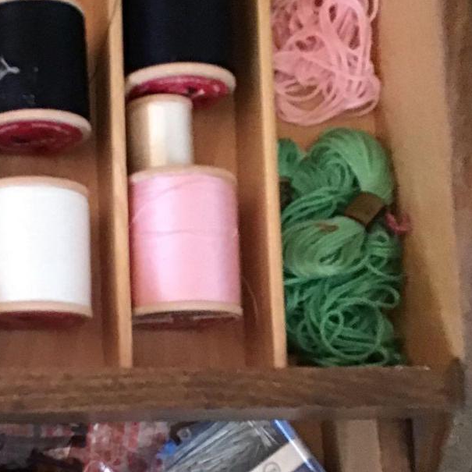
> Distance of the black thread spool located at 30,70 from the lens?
Maybe 48.2 centimeters.
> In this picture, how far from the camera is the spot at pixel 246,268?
That's 50.6 centimeters.
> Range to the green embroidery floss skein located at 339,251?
49.9 centimeters or so.
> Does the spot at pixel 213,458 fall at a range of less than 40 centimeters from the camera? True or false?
False.
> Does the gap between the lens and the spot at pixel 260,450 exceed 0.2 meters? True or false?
True.
